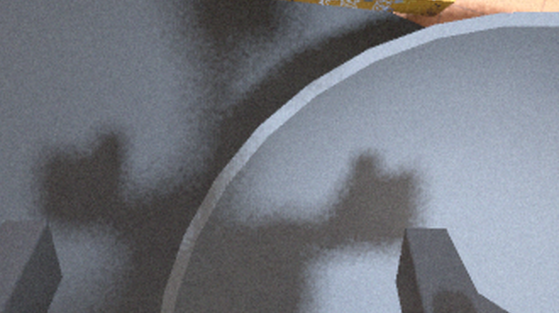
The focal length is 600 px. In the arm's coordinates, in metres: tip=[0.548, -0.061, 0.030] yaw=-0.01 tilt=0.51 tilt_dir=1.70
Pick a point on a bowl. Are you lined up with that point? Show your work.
Bowl: pixel (546, 220)
Going straight down, the gripper lands at: (256, 211)
Offset right in the picture ≈ 0.090 m
Offset up in the picture ≈ -0.007 m
Picture right, in the arm's axes = (cos(yaw), sin(yaw)) = (cos(-0.01), sin(-0.01)) = (1.000, -0.010)
Picture up, in the arm's axes = (-sin(yaw), cos(yaw)) = (0.010, 1.000)
Move = offset right × picture right + offset up × picture up = 0.090 × (1.000, -0.010) + (-0.007) × (0.010, 1.000) = (0.090, -0.008) m
Goal = tip + move = (0.548, -0.061) + (0.090, -0.008) = (0.638, -0.069) m
Distance to move = √(0.090² + (-0.008)²) = 0.090 m
Lined up (within 0.02 m)? 0.090 ≥ 0.02, so no
